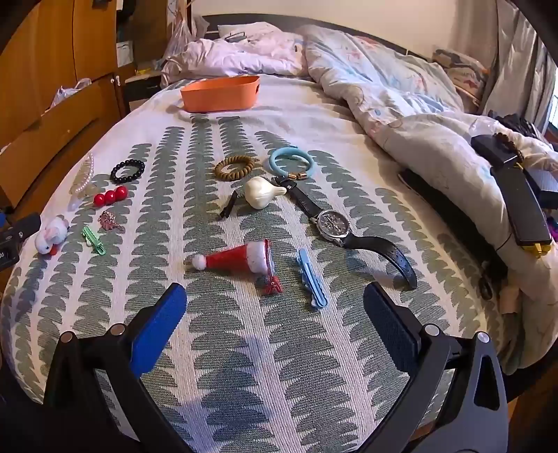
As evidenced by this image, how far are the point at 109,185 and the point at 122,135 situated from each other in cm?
19.3

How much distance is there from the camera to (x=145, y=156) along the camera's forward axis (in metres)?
0.326

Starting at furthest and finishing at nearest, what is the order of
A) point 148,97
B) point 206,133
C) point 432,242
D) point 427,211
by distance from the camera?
point 148,97, point 206,133, point 427,211, point 432,242

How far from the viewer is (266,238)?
21.2cm

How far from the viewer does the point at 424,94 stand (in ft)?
2.935

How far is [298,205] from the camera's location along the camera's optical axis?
24.1cm

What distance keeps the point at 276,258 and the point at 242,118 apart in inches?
12.80

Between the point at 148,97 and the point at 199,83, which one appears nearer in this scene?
the point at 199,83

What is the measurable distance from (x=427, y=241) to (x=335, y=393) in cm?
21.8

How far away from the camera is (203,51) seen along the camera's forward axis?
70.2cm

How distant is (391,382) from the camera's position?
0.404 feet

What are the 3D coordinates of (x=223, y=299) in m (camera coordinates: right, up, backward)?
(-0.044, -0.064, -0.172)

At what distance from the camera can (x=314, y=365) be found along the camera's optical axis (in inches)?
5.44

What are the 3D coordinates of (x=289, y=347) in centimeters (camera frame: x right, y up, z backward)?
(1.1, -9.7, -14.9)

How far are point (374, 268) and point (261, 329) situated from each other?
124 mm

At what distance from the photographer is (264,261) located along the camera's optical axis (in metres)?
0.171

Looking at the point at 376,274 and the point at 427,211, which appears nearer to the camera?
the point at 376,274
